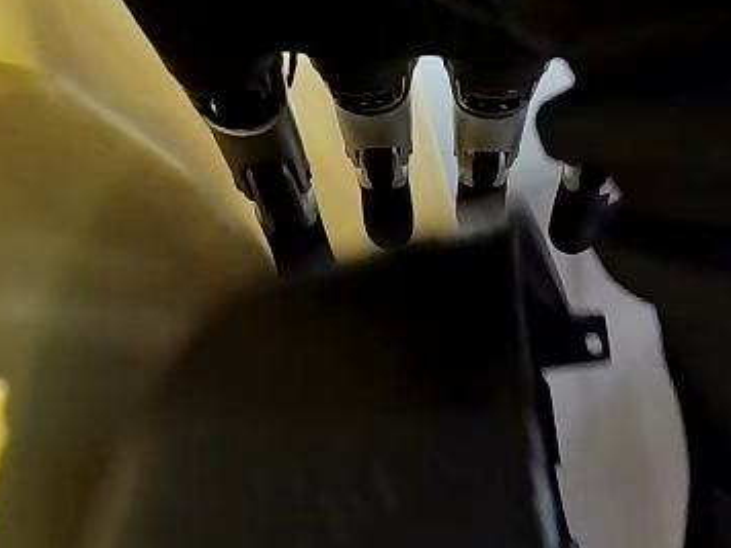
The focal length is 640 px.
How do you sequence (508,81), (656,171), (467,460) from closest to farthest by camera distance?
1. (656,171)
2. (467,460)
3. (508,81)

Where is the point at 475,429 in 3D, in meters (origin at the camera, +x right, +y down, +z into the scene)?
(0.018, 0.026, 0.102)

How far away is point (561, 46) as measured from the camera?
63mm

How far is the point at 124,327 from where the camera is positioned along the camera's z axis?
137mm

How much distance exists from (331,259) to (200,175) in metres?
0.038

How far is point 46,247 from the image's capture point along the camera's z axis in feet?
0.424

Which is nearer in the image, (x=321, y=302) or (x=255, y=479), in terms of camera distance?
(x=255, y=479)

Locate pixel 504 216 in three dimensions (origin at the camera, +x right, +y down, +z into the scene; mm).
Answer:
(35, -14, 164)

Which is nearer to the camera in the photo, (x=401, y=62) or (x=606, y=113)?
(x=606, y=113)

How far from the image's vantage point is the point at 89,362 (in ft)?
0.421

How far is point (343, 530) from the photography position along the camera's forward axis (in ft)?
0.311

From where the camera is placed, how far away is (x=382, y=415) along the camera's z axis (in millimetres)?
108

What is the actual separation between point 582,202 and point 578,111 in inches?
3.50

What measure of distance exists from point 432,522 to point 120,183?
0.335ft

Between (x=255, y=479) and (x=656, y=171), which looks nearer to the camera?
(x=656, y=171)

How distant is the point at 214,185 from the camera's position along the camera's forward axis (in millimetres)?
176

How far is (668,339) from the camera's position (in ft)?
0.209

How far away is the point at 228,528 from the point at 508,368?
0.053m

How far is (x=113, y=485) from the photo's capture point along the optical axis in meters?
0.114

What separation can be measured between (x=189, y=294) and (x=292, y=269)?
2.5 cm

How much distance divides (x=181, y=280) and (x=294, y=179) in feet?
0.116

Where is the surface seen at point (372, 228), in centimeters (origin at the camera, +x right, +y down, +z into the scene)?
(0.2, -1.2, 18.4)

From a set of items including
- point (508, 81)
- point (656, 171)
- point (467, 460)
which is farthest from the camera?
point (508, 81)
